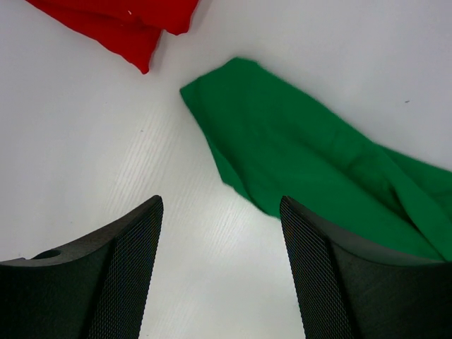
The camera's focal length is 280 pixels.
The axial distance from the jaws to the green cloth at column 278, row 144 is 14.7 centimeters.
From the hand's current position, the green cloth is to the right.
